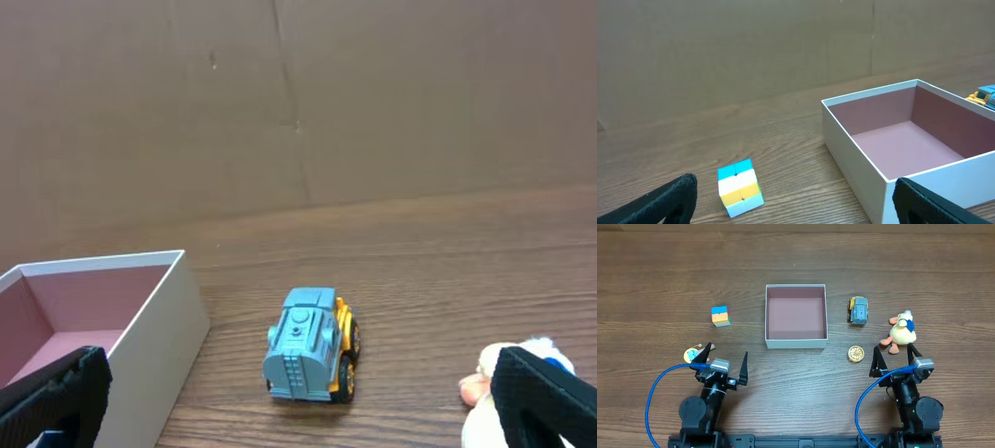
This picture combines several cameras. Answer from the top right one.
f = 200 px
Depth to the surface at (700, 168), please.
The estimated depth of the surface at (700, 168) from the camera is 37.3 centimeters.

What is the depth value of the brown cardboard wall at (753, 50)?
Along the camera's viewing axis, the brown cardboard wall at (753, 50) is 54.9 centimeters out.

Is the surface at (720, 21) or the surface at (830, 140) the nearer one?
In the depth comparison of the surface at (720, 21) and the surface at (830, 140), the closer one is the surface at (830, 140).

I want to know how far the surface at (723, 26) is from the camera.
In camera coordinates, the surface at (723, 26) has a depth of 50.9 centimeters.

